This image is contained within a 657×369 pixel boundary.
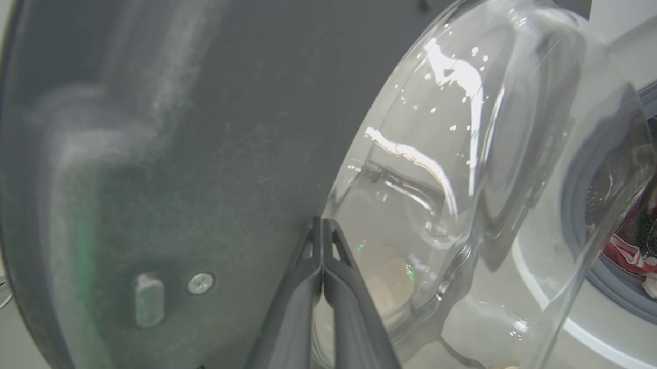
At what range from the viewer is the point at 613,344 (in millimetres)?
346

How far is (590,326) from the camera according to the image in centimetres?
36.5

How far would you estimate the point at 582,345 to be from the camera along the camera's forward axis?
1.187 ft

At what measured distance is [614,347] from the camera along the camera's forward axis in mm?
344
